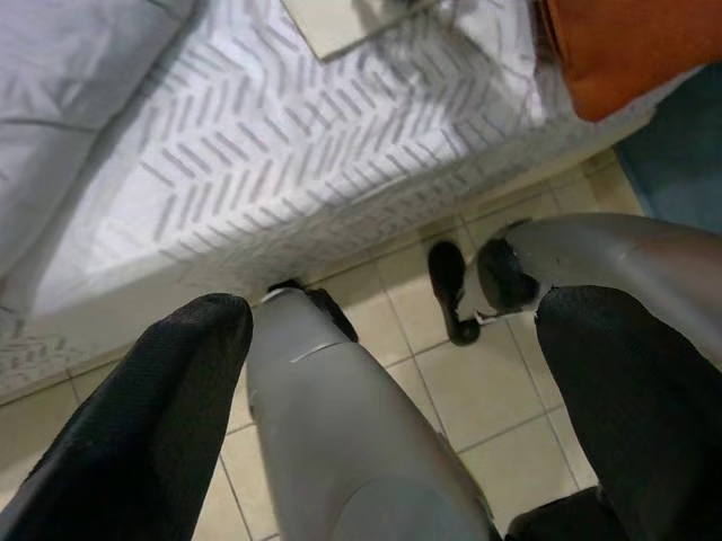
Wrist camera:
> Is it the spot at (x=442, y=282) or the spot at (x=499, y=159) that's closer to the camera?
The spot at (x=499, y=159)
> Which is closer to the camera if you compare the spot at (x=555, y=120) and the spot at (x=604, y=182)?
The spot at (x=555, y=120)
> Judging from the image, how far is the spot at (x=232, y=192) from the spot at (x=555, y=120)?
31.0 centimetres
